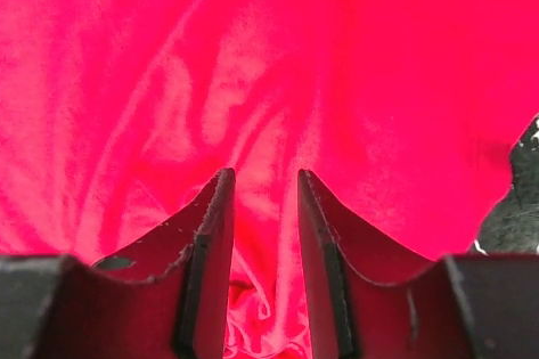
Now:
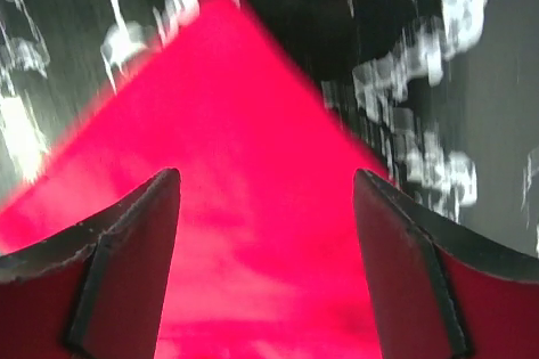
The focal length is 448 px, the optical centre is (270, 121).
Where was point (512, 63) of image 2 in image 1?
out of view
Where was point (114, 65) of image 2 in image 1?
out of view
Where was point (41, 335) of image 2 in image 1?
on the gripper
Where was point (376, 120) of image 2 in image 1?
out of view
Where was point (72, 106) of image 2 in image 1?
out of view
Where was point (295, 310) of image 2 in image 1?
out of view
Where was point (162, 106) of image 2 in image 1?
out of view
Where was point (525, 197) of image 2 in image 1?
out of view
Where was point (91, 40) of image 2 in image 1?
out of view
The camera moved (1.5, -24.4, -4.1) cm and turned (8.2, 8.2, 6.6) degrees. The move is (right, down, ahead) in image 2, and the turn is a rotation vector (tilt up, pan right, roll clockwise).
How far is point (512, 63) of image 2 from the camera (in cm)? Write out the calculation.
In image 1: out of view, so can't triangulate
Depth ≈ 17.1 cm
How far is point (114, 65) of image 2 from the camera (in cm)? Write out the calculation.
In image 1: out of view, so can't triangulate
Depth ≈ 18.5 cm
